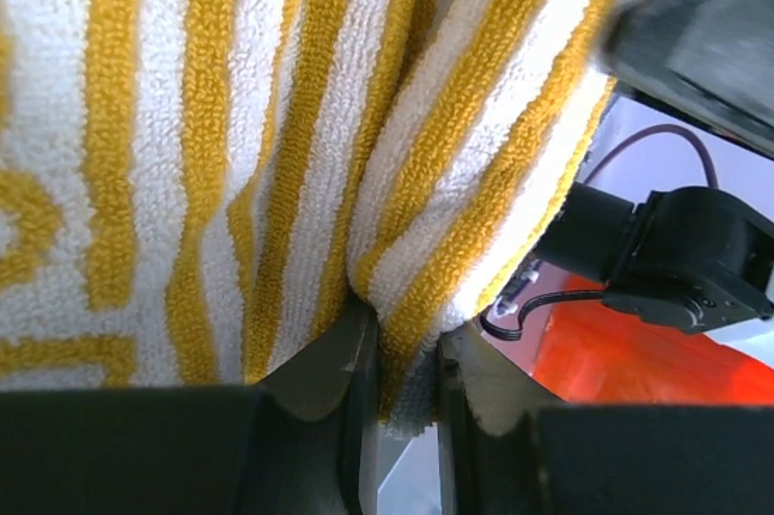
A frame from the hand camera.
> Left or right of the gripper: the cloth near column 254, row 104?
Left, judging by the image.
